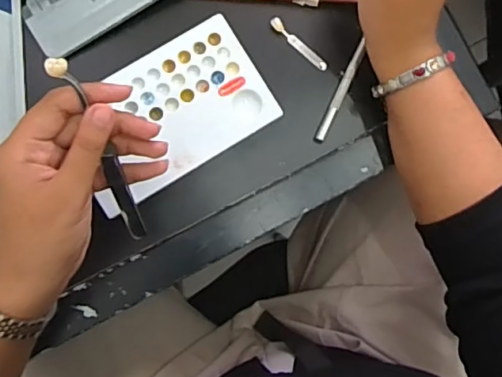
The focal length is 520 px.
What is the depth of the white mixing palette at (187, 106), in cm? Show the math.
Endpoints: (130, 189), (276, 100)
True span ≈ 13.1 cm
Span in the image = √((276 - 130)² + (189 - 100)²) = 171 px
Depth = focal length × true span / span in the image = 520 × 13.1 / 171 = 39.8 cm
